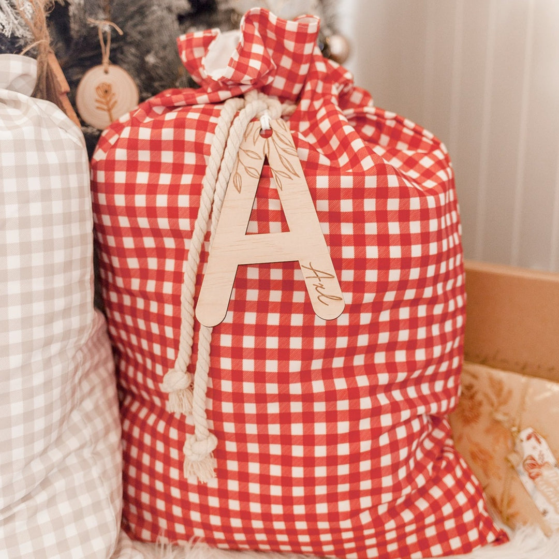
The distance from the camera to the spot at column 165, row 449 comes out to 0.789 m.
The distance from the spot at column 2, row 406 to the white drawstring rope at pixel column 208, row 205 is 0.242 m.
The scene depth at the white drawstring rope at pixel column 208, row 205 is 0.730 m.
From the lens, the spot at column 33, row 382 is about 0.713 m away.
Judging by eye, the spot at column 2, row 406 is 0.697 m from the camera.
